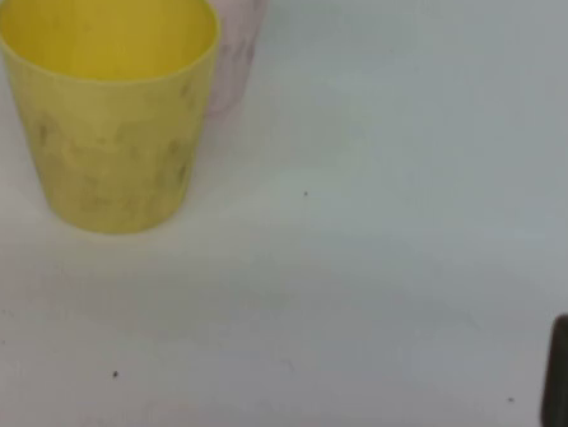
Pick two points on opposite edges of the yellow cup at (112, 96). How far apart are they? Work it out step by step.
Actual size ≈ 7.0 cm
Opposite edges: (22, 121), (214, 68)
Size in pixels = √((214 − 22)² + (121 − 68)²) = 199 px
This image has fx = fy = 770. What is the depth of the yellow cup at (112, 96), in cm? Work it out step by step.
Distance = focal length × actual size / size in pixels = 770 × 7.0 / 199 = 27.1 cm
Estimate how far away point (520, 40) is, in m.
0.470
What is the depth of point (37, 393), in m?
0.255
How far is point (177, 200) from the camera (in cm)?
31.5
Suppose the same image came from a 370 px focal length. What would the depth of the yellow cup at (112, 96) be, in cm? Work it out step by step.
Distance = focal length × actual size / size in pixels = 370 × 7.0 / 199 = 13.0 cm
